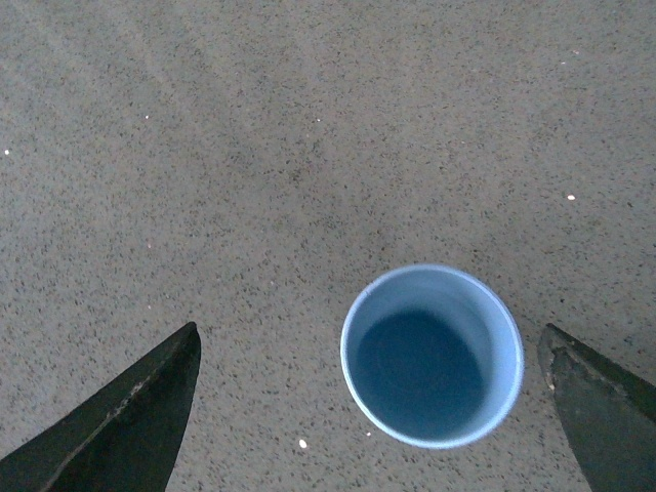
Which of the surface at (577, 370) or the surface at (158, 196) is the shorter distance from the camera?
The surface at (577, 370)
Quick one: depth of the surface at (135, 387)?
0.075m
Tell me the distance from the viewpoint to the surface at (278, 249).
0.309m
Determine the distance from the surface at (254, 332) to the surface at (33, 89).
0.336m
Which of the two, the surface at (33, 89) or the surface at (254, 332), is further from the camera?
The surface at (33, 89)
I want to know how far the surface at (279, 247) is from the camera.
0.310m
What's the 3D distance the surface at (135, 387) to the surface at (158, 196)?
0.293m
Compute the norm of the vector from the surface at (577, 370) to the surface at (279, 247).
0.243m
